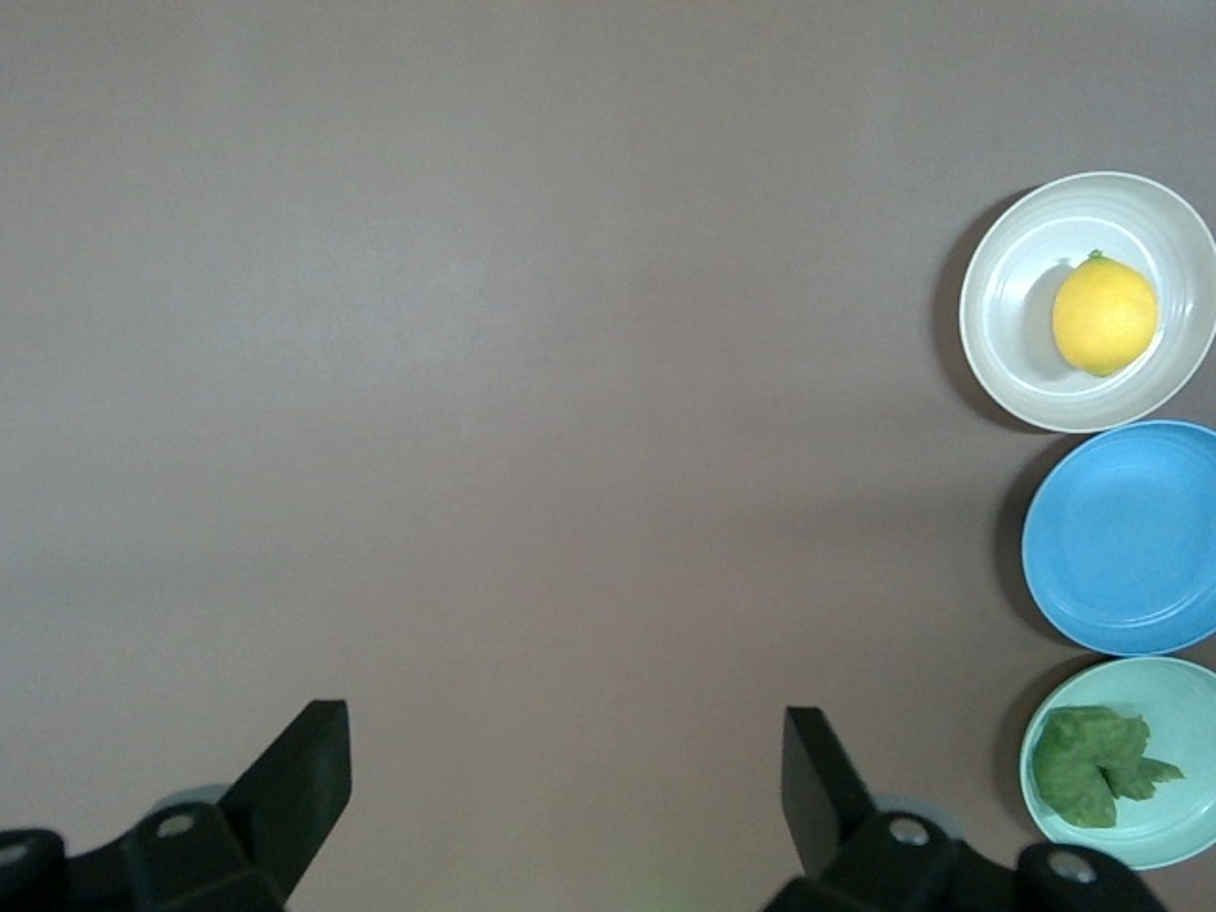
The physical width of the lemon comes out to 7.5 cm.
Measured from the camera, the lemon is 53.1 cm away.
